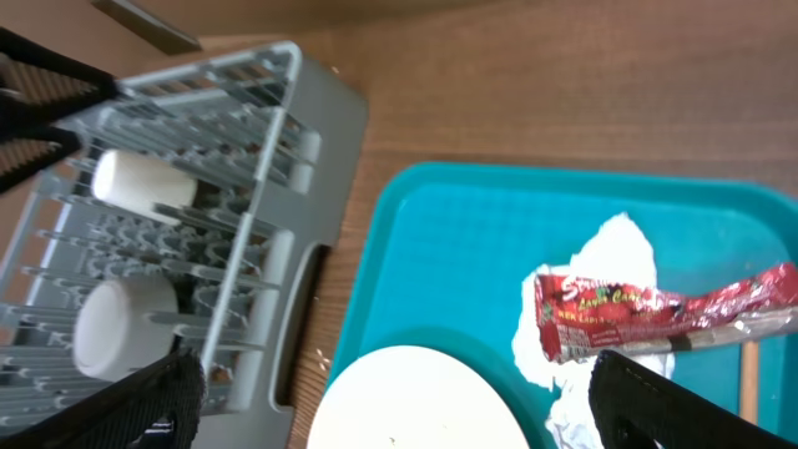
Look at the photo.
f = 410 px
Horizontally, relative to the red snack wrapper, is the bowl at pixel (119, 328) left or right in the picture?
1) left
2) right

1)

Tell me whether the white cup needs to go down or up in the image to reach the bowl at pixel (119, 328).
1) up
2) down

2)

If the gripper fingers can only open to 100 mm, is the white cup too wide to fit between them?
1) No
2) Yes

1)

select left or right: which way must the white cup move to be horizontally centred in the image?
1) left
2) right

2)

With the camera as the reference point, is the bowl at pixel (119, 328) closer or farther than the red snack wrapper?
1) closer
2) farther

2)

